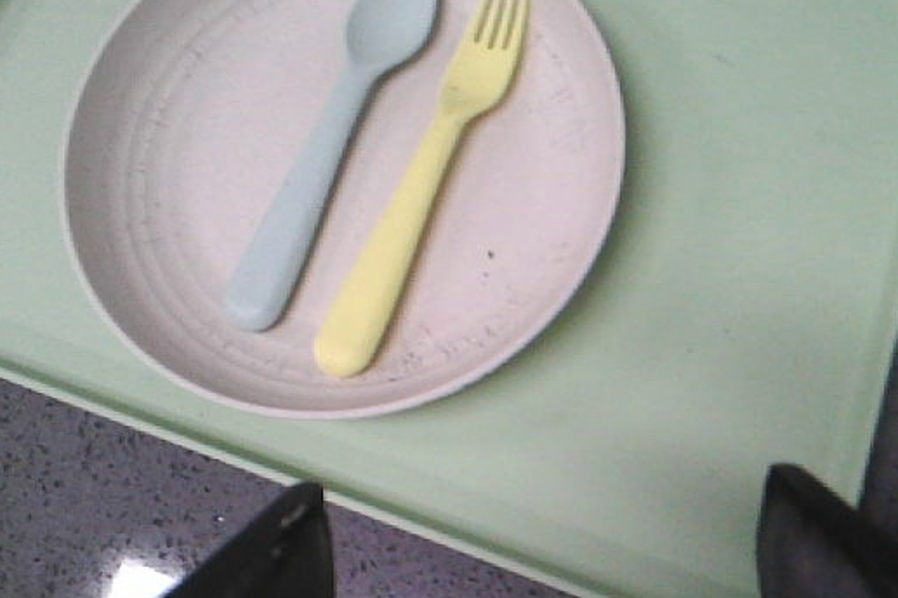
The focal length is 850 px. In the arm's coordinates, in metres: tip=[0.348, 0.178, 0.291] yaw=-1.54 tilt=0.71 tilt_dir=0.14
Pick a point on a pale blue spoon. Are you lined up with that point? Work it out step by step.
Pale blue spoon: at (393, 16)
Where the gripper would land, going straight down: (615, 582)
Offset right in the image ≈ -0.074 m
Offset up in the image ≈ 0.209 m
Image right, in the arm's axes = (cos(yaw), sin(yaw)) = (cos(-1.54), sin(-1.54)) = (0.031, -1.000)
Image up, in the arm's axes = (-sin(yaw), cos(yaw)) = (1.000, 0.031)
Move = offset right · image right + offset up · image up = -0.074 · (0.031, -1.000) + 0.209 · (1.000, 0.031) = (0.207, 0.080) m
Target = tip + move = (0.348, 0.178) + (0.207, 0.080) = (0.555, 0.258) m
Length of the move = √(0.207² + 0.080²) = 0.222 m
Lined up (within 0.02 m)? 0.222 ≥ 0.02, so no
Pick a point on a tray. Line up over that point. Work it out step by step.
Tray: at (785, 46)
Where the gripper would land, going straight down: (615, 582)
Offset right in the image ≈ 0.075 m
Offset up in the image ≈ 0.195 m
Image right, in the arm's axes = (cos(yaw), sin(yaw)) = (cos(-1.54), sin(-1.54)) = (0.031, -1.000)
Image up, in the arm's axes = (-sin(yaw), cos(yaw)) = (1.000, 0.031)
Move = offset right · image right + offset up · image up = 0.075 · (0.031, -1.000) + 0.195 · (1.000, 0.031) = (0.197, -0.069) m
Target = tip + move = (0.348, 0.178) + (0.197, -0.069) = (0.545, 0.109) m
Length of the move = √(0.197² + (-0.069)²) = 0.209 m
Lined up already (within 0.02 m)? 0.209 ≥ 0.02, so no
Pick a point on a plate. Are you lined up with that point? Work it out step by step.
Plate: at (207, 86)
Where the gripper would land, going straight down: (615, 582)
Offset right in the image ≈ -0.147 m
Offset up in the image ≈ 0.186 m
Image right, in the arm's axes = (cos(yaw), sin(yaw)) = (cos(-1.54), sin(-1.54)) = (0.031, -1.000)
Image up, in the arm's axes = (-sin(yaw), cos(yaw)) = (1.000, 0.031)
Move = offset right · image right + offset up · image up = -0.147 · (0.031, -1.000) + 0.186 · (1.000, 0.031) = (0.181, 0.153) m
Target = tip + move = (0.348, 0.178) + (0.181, 0.153) = (0.529, 0.331) m
Length of the move = √(0.181² + 0.153²) = 0.237 m
Lined up (within 0.02 m)? 0.237 ≥ 0.02, so no
